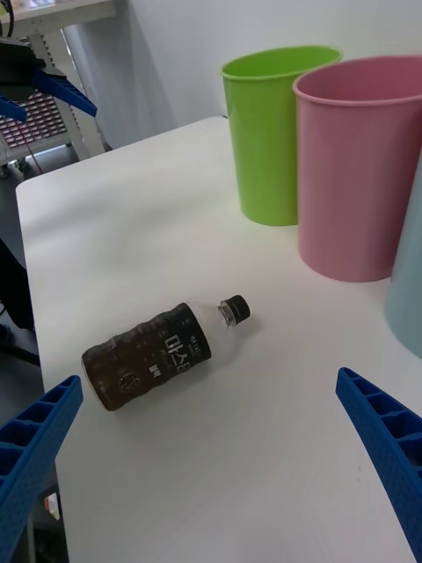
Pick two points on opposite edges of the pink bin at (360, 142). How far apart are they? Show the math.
Actual span: about 26.6 cm
Edge pixels: (357, 60), (357, 281)
Span in the image = 281 - 60 = 221 px
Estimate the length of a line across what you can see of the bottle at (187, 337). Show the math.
Actual span: about 18.1 cm
Edge pixels: (90, 382), (249, 310)
Span in the image = sqrt((249 - 90)^2 + (382 - 310)^2) = 175 px
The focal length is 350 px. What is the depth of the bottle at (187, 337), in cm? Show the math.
Depth = focal length * actual span / span in the image = 350 * 18.1 / 175 = 36.2 cm
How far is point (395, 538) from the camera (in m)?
0.255
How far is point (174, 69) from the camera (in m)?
1.183
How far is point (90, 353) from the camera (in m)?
0.346
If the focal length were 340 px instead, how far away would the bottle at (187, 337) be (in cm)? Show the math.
Depth = focal length * actual span / span in the image = 340 * 18.1 / 175 = 35.2 cm
